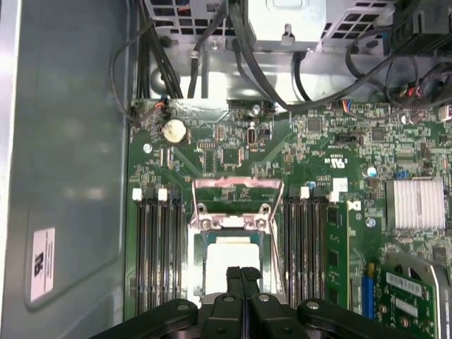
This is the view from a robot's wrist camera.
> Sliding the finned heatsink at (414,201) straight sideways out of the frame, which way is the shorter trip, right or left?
right
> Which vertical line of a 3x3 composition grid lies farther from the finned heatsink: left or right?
left
